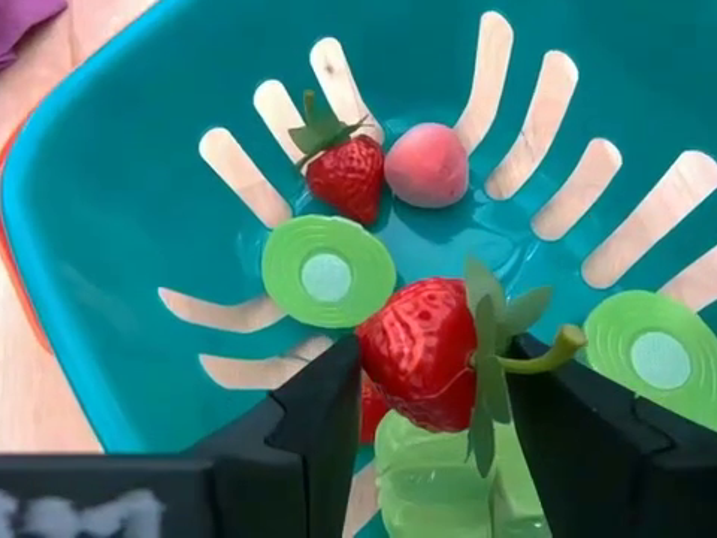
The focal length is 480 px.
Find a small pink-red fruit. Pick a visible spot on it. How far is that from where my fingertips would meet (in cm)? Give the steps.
Where the fingertips would meet: at (434, 353), depth ≈ 10.9 cm
Small pink-red fruit: at (426, 166), depth ≈ 18.4 cm
Ahead = object depth - fingertip depth = 18.4 - 10.9 = 7.5 cm
Right of the fingertips ≈ 0.4 cm
Down from the fingertips ≈ -5.8 cm
Straight-line distance = √(ahead² + right² + down²) = √(7.5² + 0.4² + (-5.8)²) = 9.5 cm
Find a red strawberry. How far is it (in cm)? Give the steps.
Pixel: (423, 351)
Edge pixels: (407, 419), (502, 292)
Size in the image = √((502 - 407)² + (419 - 292)²) = 159 px
Actual size ≈ 3.3 cm
Distance = focal length × actual size / size in the image = 480 × 3.3 / 159 = 10.0 cm
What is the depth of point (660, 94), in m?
0.14
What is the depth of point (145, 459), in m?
0.04
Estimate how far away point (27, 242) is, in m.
0.11
